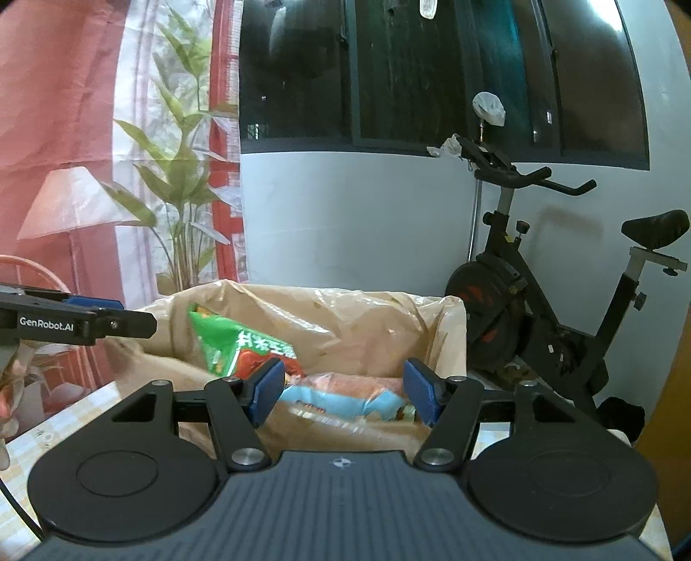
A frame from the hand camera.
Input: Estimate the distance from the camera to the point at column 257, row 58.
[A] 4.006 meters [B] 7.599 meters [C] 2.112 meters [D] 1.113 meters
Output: D
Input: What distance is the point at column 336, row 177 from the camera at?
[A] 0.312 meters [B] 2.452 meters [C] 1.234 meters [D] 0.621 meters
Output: C
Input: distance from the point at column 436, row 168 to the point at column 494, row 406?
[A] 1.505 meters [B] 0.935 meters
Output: A
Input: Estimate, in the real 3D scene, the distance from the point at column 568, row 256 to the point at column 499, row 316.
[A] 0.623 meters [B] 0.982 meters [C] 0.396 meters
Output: C
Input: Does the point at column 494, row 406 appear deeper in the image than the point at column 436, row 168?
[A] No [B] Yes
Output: A
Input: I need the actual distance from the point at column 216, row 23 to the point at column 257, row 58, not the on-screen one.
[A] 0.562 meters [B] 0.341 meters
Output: A
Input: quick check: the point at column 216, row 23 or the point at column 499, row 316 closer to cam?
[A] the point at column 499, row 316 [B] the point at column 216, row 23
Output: B
